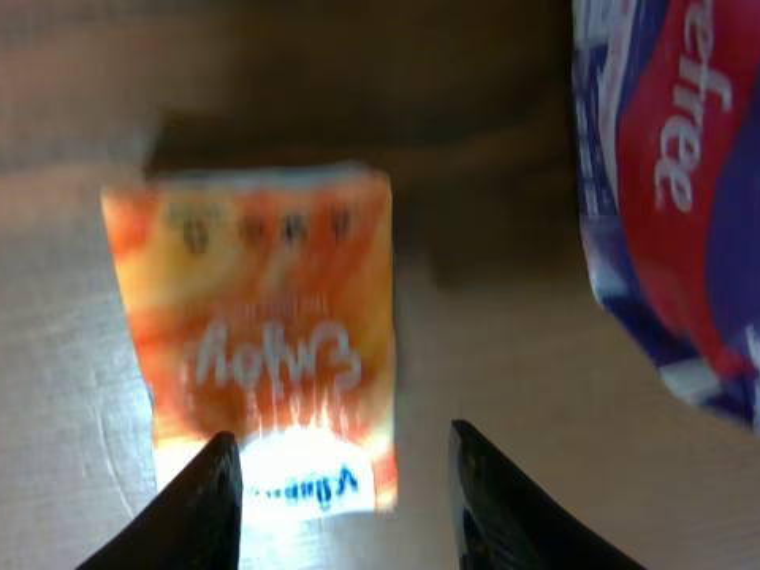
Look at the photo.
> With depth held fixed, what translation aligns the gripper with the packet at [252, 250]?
left: 1.4 cm, up: 3.8 cm
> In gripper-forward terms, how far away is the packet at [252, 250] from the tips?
approx. 1.3 cm
